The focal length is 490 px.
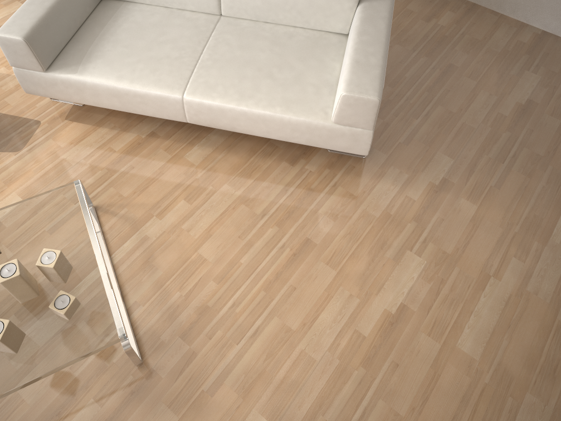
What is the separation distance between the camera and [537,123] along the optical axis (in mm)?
2635

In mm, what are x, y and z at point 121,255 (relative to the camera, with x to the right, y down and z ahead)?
(-698, 191, 2204)

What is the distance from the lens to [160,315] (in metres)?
2.07

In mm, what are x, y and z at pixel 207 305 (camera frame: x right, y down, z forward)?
(-300, 383, 2096)

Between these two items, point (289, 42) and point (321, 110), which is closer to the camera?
point (321, 110)

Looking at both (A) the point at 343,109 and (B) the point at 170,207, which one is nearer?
(A) the point at 343,109

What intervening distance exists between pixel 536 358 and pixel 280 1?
1.92 m

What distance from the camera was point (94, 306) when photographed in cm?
183

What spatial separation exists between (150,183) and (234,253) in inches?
22.3

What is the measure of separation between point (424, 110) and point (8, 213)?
2.10 m

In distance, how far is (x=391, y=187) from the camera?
94.7 inches

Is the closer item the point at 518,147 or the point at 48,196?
the point at 48,196

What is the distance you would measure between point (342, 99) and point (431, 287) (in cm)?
88

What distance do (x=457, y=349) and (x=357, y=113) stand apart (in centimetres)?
101

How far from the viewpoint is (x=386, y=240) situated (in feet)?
7.41

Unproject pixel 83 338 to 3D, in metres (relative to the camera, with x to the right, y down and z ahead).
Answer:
(-0.68, 0.43, 1.77)

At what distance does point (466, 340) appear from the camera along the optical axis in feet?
6.69

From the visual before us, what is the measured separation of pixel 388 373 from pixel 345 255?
496 mm

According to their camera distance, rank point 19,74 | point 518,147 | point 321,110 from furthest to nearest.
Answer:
point 518,147 > point 19,74 > point 321,110

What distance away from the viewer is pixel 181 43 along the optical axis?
2.35 meters

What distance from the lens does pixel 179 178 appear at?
2.42m

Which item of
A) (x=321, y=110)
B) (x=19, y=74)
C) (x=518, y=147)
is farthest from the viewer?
(x=518, y=147)

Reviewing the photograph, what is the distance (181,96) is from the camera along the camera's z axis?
220 cm
